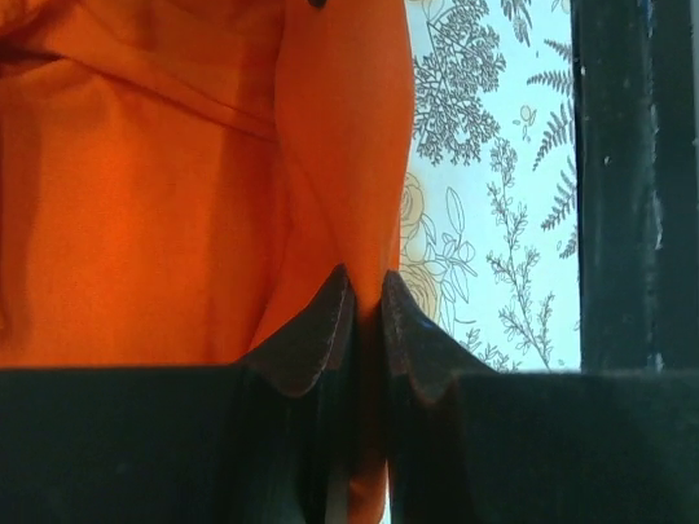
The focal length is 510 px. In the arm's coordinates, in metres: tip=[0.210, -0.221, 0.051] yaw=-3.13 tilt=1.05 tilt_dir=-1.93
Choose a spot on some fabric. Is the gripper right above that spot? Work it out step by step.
Fabric: at (189, 135)
Where the gripper would land: (320, 274)
Error right in the image ≈ -0.047 m
Error up in the image ≈ 0.043 m
Image right, in the arm's axes = (cos(yaw), sin(yaw)) = (cos(-3.13), sin(-3.13)) = (-1.000, -0.012)
Image up, in the arm's axes = (-sin(yaw), cos(yaw)) = (0.012, -1.000)
Move = error right × image right + error up × image up = -0.047 × (-1.000, -0.012) + 0.043 × (0.012, -1.000) = (0.048, -0.042) m
Goal = tip + move = (0.210, -0.221) + (0.048, -0.042) = (0.258, -0.263) m
Distance to move = √(0.048² + (-0.042)²) = 0.064 m
Lined up (within 0.02 m)? 0.064 ≥ 0.02, so no
